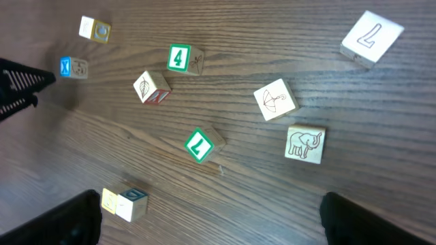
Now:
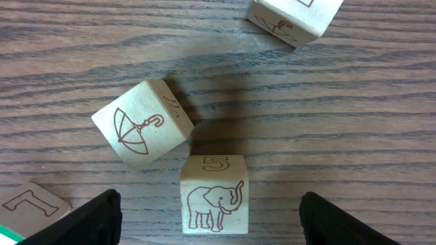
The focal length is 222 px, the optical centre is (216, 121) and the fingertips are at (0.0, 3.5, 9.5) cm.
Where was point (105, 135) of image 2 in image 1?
[258, 101]
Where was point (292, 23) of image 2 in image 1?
[360, 55]
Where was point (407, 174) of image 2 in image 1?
out of view
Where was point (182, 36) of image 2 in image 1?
[301, 60]
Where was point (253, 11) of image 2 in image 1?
[341, 49]
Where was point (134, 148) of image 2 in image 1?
[270, 108]
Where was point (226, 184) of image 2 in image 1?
[312, 132]
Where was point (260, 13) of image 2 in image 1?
[345, 50]
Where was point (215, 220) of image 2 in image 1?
[303, 152]
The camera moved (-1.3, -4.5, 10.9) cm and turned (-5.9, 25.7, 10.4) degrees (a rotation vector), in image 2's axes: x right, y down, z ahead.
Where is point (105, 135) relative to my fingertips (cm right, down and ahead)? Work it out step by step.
Same point in image 1: (258, 101)
Lens distortion: small
Corrected for the turn = (258, 101) rotated by (5.9, -25.7, -10.4) degrees = (150, 79)
Parallax in y = 79 - 135 = -56 px
Pixels from centre = 79 - 121 = -42 px
Depth = (focal length × move down - pixels from centre × move ahead) / parallax = (222 × (-4.5) - (-42) × 10.9) / (-56) = (-999 - (-457.8)) / (-56) = -541.2 / (-56) = 9.7 cm
Right of the camera = (x - centre x) × depth / focal length = (105 - 216) × 9.7 / 222 = -4.8 cm
Down from the camera = (y - centre y) × depth / focal length = (135 - 121) × 9.7 / 222 = 0.6 cm
From the fingertips = (right, down, depth) - fingertips = (-4.8, 0.6, 9.7) - (0.0, 3.5, 9.5) = (-4.8, -2.9, 0.2) cm
Between the fingers? no
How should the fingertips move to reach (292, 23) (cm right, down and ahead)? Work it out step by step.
Same point in image 1: (360, 55)
Lens distortion: small
Corrected for the turn = (360, 55) rotated by (5.9, -25.7, -10.4) degrees = (234, 27)
Parallax in x = 234 - 292 = -58 px
Pixels from centre = 234 - 216 = 18 px
Depth = (focal length × move right - pixels from centre × move ahead) / parallax = (222 × (-1.3) - 18 × 10.9) / (-58) = (-288.6 - 196.2) / (-58) = -484.8 / (-58) = 8.4 cm
Right of the camera = (x - centre x) × depth / focal length = (292 - 216) × 8.4 / 222 = 2.9 cm
Down from the camera = (y - centre y) × depth / focal length = (23 - 121) × 8.4 / 222 = -3.7 cm
From the fingertips = (right, down, depth) - fingertips = (2.9, -3.7, 8.4) - (0.0, 3.5, 9.5) = (2.9, -7.2, -1.1) cm
Between the fingers? no
